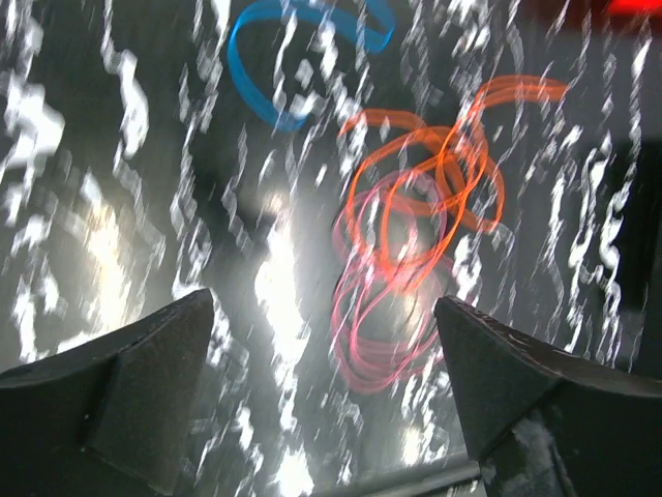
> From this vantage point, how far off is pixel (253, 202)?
About 11 inches
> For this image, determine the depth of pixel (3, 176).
About 9 inches
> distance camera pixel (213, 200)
About 10 inches
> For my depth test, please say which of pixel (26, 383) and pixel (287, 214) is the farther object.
Pixel (287, 214)
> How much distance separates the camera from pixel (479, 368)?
About 4 inches
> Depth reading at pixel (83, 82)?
About 9 inches
